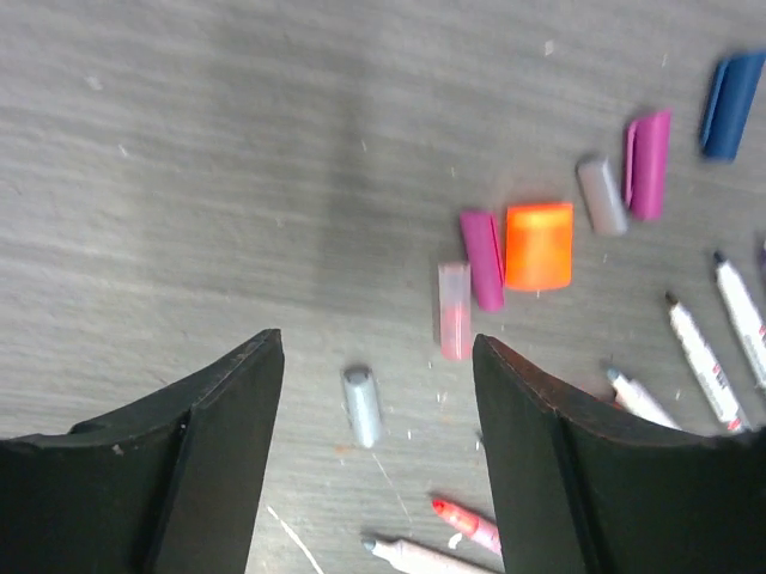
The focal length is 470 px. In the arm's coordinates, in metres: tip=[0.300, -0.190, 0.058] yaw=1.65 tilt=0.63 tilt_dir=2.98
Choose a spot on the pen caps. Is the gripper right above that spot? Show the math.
Pen caps: at (539, 245)
Spot straight below the gripper: (358, 302)
Error right in the image ≈ 0.068 m
Error up in the image ≈ 0.025 m
Image right, in the arm's axes = (cos(yaw), sin(yaw)) = (cos(1.65), sin(1.65)) = (-0.079, 0.997)
Image up, in the arm's axes = (-sin(yaw), cos(yaw)) = (-0.997, -0.079)
Move = error right × image right + error up × image up = 0.068 × (-0.079, 0.997) + 0.025 × (-0.997, -0.079) = (-0.030, 0.066) m
New position = tip + move = (0.300, -0.190) + (-0.030, 0.066) = (0.270, -0.124) m
Length of the move = √((-0.030)² + 0.066²) = 0.072 m
Lined up (within 0.02 m)? 0.072 ≥ 0.02, so no
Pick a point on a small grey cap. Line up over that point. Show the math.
Small grey cap: at (362, 408)
Spot straight below the gripper: (358, 302)
Error right in the image ≈ 0.001 m
Error up in the image ≈ -0.047 m
Image right, in the arm's axes = (cos(yaw), sin(yaw)) = (cos(1.65), sin(1.65)) = (-0.079, 0.997)
Image up, in the arm's axes = (-sin(yaw), cos(yaw)) = (-0.997, -0.079)
Move = error right × image right + error up × image up = 0.001 × (-0.079, 0.997) + (-0.047) × (-0.997, -0.079) = (0.047, 0.005) m
New position = tip + move = (0.300, -0.190) + (0.047, 0.005) = (0.347, -0.185) m
Length of the move = √(0.047² + 0.005²) = 0.047 m
Lined up before the move (within 0.02 m)? 0.047 ≥ 0.02, so no
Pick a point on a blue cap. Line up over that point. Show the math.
Blue cap: at (730, 107)
Spot straight below the gripper: (358, 302)
Error right in the image ≈ 0.145 m
Error up in the image ≈ 0.078 m
Image right, in the arm's axes = (cos(yaw), sin(yaw)) = (cos(1.65), sin(1.65)) = (-0.079, 0.997)
Image up, in the arm's axes = (-sin(yaw), cos(yaw)) = (-0.997, -0.079)
Move = error right × image right + error up × image up = 0.145 × (-0.079, 0.997) + 0.078 × (-0.997, -0.079) = (-0.089, 0.138) m
New position = tip + move = (0.300, -0.190) + (-0.089, 0.138) = (0.211, -0.052) m
Length of the move = √((-0.089)² + 0.138²) = 0.164 m
Lined up before the move (within 0.02 m)? 0.164 ≥ 0.02, so no
